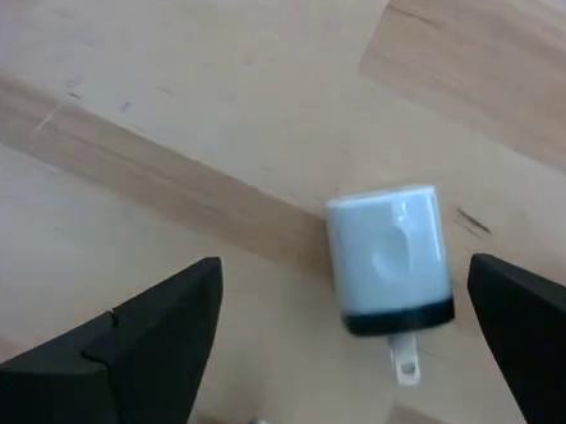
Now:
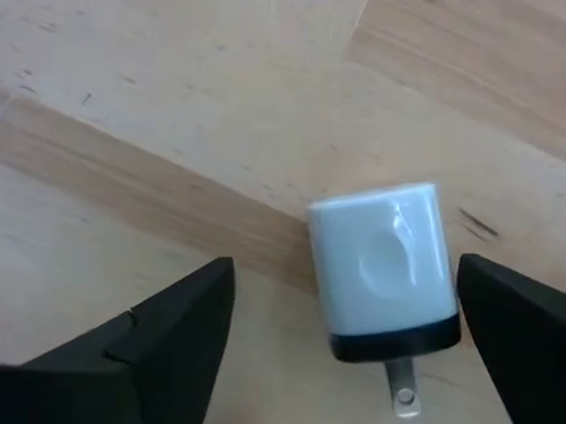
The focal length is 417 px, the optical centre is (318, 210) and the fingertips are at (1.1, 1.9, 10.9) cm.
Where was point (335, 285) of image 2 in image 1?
[348, 272]
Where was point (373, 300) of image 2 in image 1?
[379, 284]
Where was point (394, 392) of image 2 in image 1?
[396, 362]
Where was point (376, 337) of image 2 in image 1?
[380, 315]
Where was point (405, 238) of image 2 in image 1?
[408, 232]
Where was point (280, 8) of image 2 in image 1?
[300, 27]
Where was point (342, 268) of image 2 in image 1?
[355, 257]
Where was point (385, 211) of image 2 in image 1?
[393, 209]
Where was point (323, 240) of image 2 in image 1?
[339, 234]
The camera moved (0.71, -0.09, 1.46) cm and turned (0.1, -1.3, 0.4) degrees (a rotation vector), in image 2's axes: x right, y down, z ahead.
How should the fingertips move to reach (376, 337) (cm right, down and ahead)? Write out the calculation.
Match in image 1: (380, 315)
Lens distortion: small
Without the rotation = (380, 315) rotated by (-0.1, 1.3, -0.4) degrees = (390, 316)
Shift in y = 316 − 337 = -21 px
Pixels from centre = 316 − 210 = 106 px
Depth = (focal length × move down − pixels from centre × move ahead) ÷ shift = (417 × (-0.09) − 106 × 1.46) ÷ (-21) = (-37.53 − 154.76) ÷ (-21) = -192.29 ÷ (-21) = 9.2 cm
Right of the camera = (x − centre x) × depth ÷ focal length = (376 − 318) × 9.2 ÷ 417 = 1.3 cm
Down from the camera = (y − centre y) × depth ÷ focal length = (337 − 210) × 9.2 ÷ 417 = 2.8 cm
Offset = (right, down, depth) − fingertips = (1.3, 2.8, 9.2) − (1.1, 1.9, 10.9) = (0.2, 0.9, -1.7) cm
Is that point where the fingertips would close? yes
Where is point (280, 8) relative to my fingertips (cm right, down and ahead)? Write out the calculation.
Match in image 1: (300, 27)
Lens distortion: small
Without the rotation = (300, 27) rotated by (-0.1, 1.3, -0.4) degrees = (308, 28)
Shift in x = 308 − 280 = 28 px
Pixels from centre = 308 − 318 = -10 px
Depth = (focal length × move right − pixels from centre × move ahead) ÷ shift = (417 × 0.71 − (-10) × 1.46) ÷ 28 = (296.07 − (-14.6)) ÷ 28 = 310.67 ÷ 28 = 11.1 cm
Right of the camera = (x − centre x) × depth ÷ focal length = (280 − 318) × 11.1 ÷ 417 = -1.0 cm
Down from the camera = (y − centre y) × depth ÷ focal length = (8 − 210) × 11.1 ÷ 417 = -5.4 cm
Offset = (right, down, depth) − fingertips = (-1.0, -5.4, 11.1) − (1.1, 1.9, 10.9) = (-2.1, -7.3, 0.2) cm
Is that point where the fingertips would close? no
